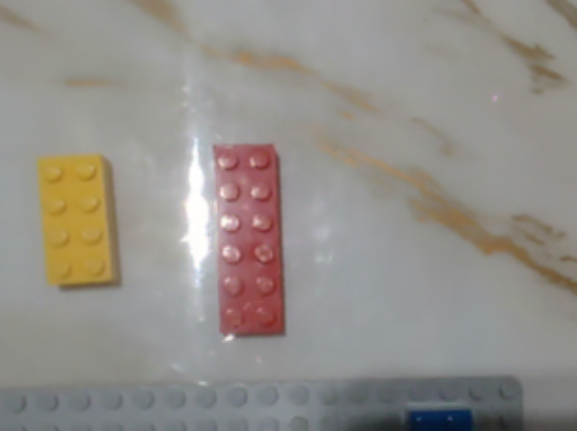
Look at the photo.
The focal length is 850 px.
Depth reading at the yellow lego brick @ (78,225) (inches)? roughly 8.5 inches
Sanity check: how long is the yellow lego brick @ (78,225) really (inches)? roughly 1.3 inches
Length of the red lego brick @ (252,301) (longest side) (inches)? roughly 1.9 inches
